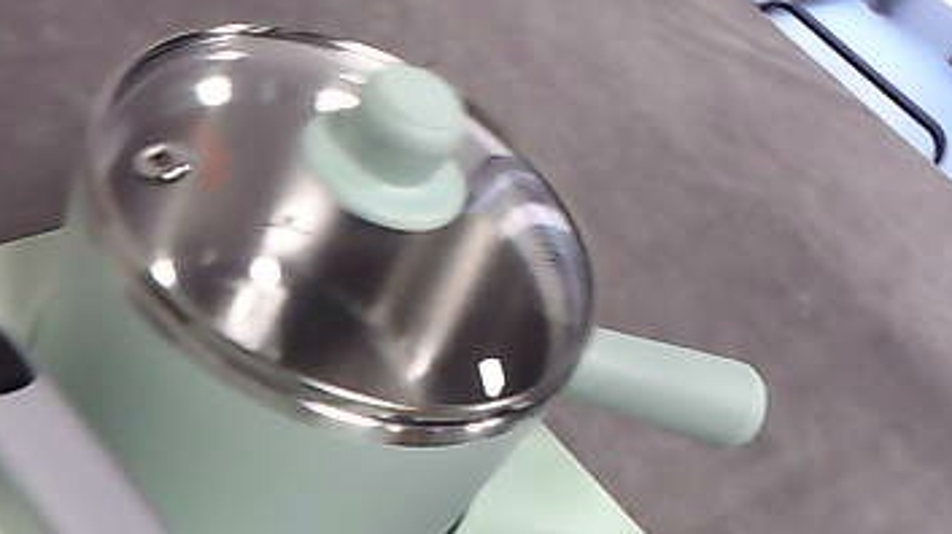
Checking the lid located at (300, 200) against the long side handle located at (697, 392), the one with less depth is the lid.
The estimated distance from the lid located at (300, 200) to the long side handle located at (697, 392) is 6 inches.
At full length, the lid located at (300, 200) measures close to 6 inches.
